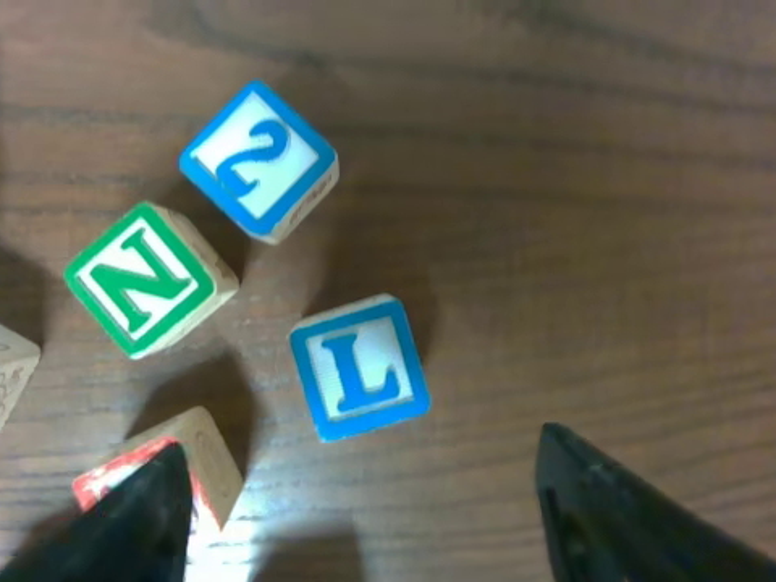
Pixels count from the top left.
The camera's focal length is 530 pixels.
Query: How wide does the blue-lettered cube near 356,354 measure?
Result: About 3.0cm
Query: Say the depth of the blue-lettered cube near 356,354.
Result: About 13.3cm
